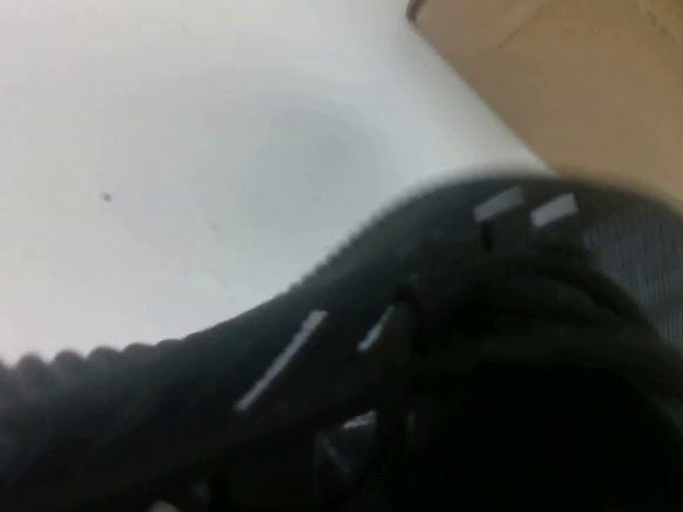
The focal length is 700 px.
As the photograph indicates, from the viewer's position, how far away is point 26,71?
0.995 feet

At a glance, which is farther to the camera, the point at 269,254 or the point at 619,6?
the point at 269,254

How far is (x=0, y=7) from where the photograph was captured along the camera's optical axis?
11.94 inches

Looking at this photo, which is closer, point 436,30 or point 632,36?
point 632,36

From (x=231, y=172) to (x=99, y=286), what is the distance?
0.08 meters

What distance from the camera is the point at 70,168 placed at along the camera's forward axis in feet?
1.00

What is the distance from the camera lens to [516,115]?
1.011 ft

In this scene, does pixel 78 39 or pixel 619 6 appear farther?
pixel 78 39

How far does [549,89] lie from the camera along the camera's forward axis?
0.898ft

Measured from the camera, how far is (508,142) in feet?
1.11

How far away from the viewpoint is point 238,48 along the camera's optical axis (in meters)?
0.32

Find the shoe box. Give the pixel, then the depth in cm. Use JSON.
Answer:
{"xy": [580, 73], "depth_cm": 25.1}

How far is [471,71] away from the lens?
0.31m

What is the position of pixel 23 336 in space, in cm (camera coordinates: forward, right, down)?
(29.6, -13.3, 3.4)

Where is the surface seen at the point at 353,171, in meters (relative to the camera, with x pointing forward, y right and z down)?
(0.326, 0.005, -0.039)

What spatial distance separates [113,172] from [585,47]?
0.20m

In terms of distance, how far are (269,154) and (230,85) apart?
0.116 feet

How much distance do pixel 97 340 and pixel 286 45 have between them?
0.514ft
